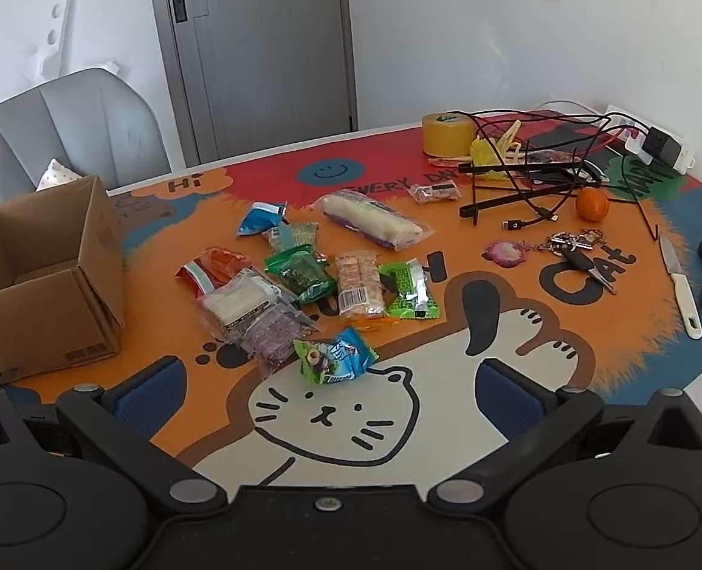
Can you tell how far the spot at 339,30 is from the camera?

1.892 m

Can you tell how far the spot at 609,287 is from the camera?

0.394 m

Can you tell how far the spot at 33,18 is from the camera?

1.338 m

Can you tell how far the spot at 643,137 is from the camera?

0.571 m

Can you tell how far the spot at 43,358 is from the camera?

0.332 m

Can you tell how far the spot at 694,336 is from the camera?

0.330 m

